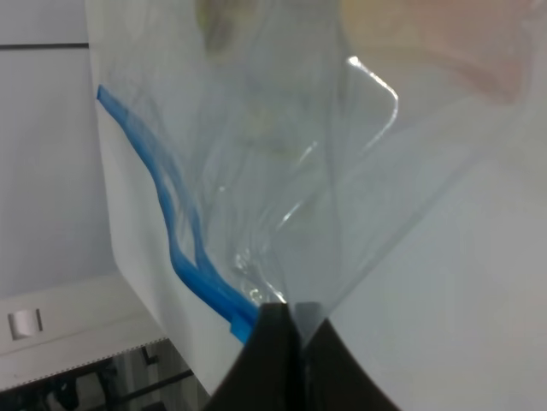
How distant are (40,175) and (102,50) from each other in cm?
19.0

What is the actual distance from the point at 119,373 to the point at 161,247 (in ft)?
8.958

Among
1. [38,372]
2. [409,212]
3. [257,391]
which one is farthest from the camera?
[38,372]

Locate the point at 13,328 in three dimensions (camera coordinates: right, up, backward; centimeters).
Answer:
(-63.1, -29.3, -126.6)

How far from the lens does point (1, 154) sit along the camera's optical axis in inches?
24.61

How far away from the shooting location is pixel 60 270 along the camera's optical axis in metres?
0.723

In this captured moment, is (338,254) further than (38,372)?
No

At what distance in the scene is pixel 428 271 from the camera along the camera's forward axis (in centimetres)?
24.8

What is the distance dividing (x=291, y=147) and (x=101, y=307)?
1.169 meters

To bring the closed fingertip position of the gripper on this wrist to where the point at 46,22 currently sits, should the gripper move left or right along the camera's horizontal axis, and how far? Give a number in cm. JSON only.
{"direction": "left", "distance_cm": 26.5}

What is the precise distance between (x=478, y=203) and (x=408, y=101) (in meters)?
0.054

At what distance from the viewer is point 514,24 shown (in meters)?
0.188

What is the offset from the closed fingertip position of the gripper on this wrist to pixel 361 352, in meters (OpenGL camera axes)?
(0.047, -0.055, -0.183)

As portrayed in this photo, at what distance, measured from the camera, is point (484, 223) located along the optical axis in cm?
21.7

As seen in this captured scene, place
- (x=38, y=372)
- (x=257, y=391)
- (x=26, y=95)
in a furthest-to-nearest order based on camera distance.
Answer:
(x=38, y=372) → (x=26, y=95) → (x=257, y=391)

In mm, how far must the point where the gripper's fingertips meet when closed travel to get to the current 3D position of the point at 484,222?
130

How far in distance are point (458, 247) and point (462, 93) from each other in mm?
66

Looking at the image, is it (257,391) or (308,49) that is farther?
(308,49)

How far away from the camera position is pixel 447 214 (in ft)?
0.755

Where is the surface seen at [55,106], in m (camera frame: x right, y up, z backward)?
(-0.267, 0.121, -0.641)

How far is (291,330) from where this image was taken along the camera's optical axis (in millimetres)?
101

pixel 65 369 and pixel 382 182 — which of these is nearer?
pixel 382 182

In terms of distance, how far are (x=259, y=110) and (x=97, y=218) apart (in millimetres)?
461

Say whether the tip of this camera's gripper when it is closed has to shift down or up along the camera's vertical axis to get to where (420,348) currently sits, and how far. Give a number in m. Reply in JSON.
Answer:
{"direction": "down", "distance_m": 0.042}

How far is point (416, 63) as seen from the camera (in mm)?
226

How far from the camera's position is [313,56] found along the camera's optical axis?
28.1 centimetres

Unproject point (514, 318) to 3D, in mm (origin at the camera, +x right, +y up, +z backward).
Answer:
(98, -46, -216)
